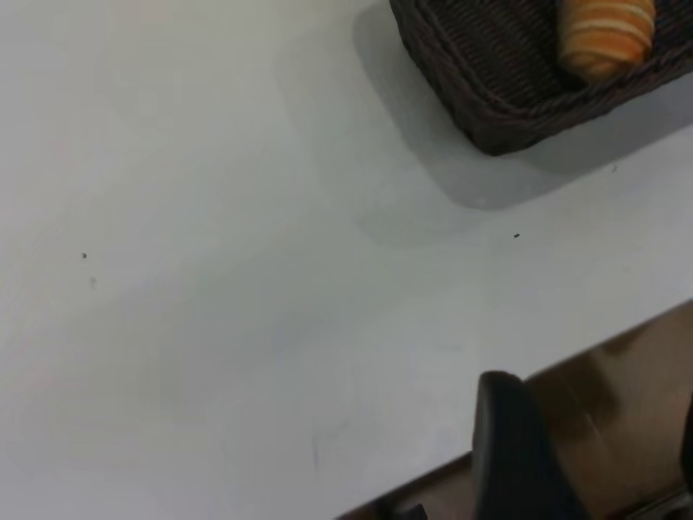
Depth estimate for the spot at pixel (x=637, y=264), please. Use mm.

about 442 millimeters

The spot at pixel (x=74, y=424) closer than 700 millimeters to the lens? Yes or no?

yes

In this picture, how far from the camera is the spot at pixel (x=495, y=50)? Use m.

about 0.495 meters

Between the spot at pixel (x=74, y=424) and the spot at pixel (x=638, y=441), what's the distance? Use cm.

about 108.2 centimeters

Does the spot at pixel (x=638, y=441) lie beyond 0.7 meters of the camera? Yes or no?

yes

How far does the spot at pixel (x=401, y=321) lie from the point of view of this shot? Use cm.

about 43.5 centimeters

